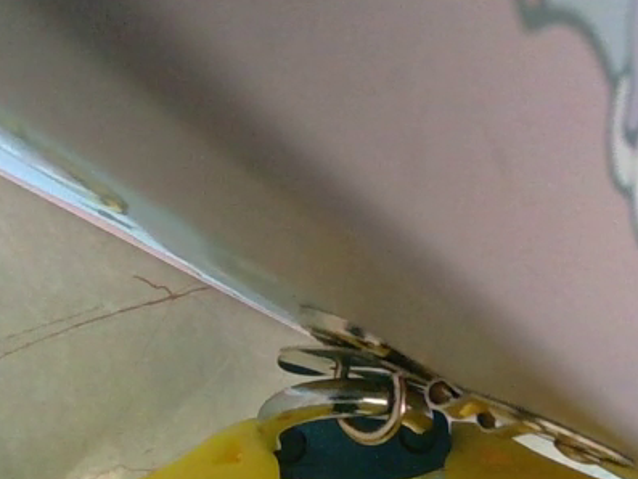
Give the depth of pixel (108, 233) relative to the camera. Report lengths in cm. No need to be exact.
9

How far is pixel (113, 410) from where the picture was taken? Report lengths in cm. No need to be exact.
10

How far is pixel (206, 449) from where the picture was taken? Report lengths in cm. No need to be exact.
8

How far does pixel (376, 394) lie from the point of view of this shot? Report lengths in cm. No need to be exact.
8

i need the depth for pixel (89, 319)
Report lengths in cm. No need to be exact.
9

